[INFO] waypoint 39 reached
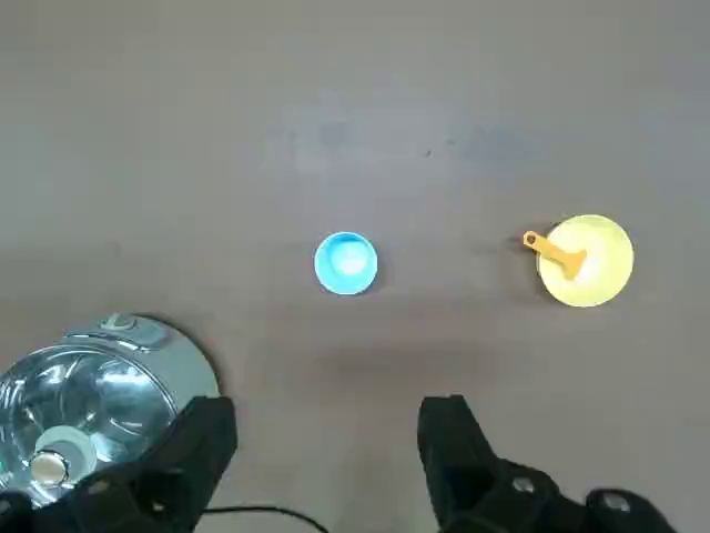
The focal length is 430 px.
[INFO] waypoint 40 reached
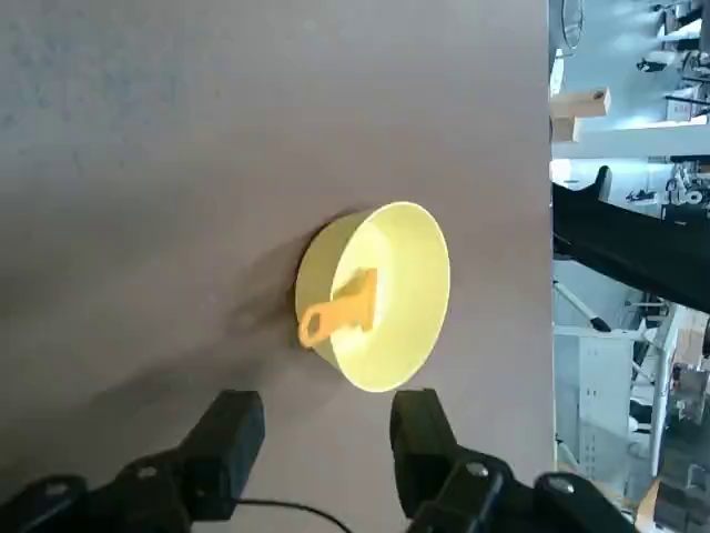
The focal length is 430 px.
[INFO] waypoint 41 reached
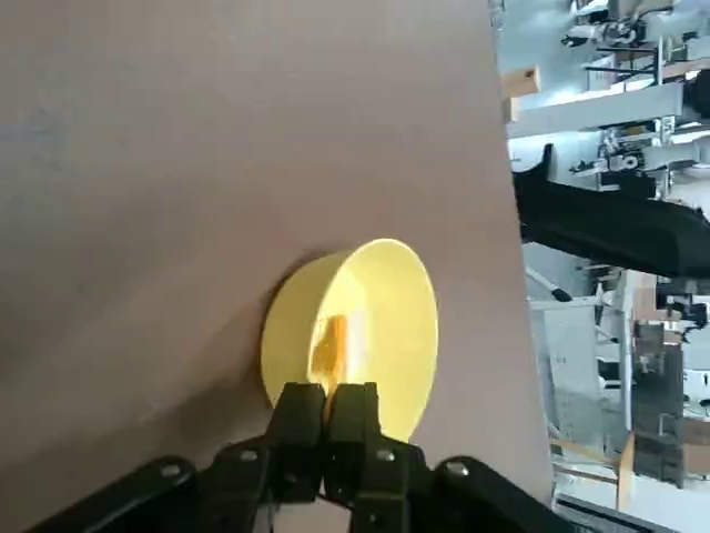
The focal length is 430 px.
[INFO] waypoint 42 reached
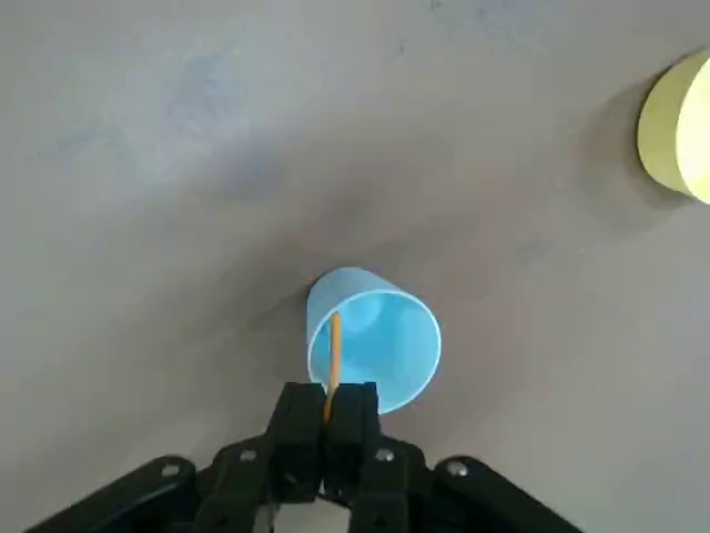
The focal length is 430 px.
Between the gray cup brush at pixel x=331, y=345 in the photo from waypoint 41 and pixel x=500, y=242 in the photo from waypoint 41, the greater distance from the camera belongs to pixel x=500, y=242 in the photo from waypoint 41.
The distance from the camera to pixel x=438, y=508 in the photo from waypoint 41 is 3.8 inches.
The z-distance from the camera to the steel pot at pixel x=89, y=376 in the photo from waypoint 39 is 21.3 inches.
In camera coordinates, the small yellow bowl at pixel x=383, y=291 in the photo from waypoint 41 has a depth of 10.6 inches.
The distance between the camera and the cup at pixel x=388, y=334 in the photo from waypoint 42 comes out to 11.6 inches.
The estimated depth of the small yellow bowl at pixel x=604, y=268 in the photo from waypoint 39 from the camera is 22.8 inches.
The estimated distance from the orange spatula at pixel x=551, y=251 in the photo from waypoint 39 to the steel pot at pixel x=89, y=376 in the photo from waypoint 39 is 24.2 inches.
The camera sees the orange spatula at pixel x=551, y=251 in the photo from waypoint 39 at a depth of 21.8 inches.
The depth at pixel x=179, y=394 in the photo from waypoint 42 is 11.8 inches.
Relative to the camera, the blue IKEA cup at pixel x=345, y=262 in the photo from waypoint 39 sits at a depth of 23.3 inches.
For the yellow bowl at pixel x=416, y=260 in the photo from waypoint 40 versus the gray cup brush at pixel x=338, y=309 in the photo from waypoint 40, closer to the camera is the gray cup brush.
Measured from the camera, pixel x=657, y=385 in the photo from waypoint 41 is 80.5 inches away.
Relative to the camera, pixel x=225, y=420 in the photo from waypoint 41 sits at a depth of 7.8 inches.
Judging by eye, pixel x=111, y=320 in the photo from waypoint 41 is 6.2 inches from the camera.
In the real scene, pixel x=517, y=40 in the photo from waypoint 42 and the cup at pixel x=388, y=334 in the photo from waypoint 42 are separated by 8.6 inches, point to point.
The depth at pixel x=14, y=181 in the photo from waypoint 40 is 6.2 inches.
